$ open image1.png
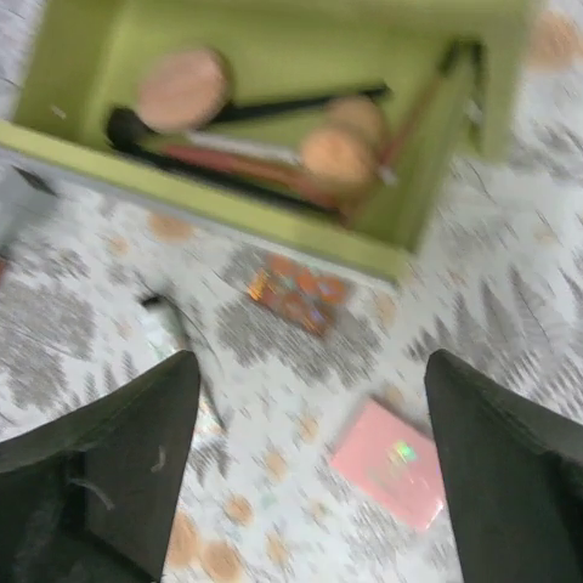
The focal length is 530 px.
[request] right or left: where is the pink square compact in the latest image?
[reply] right
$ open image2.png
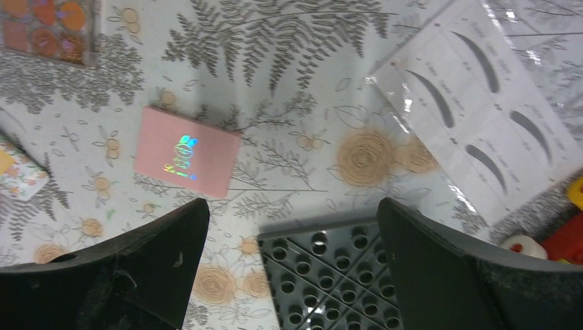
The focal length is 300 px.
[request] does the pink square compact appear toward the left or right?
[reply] left
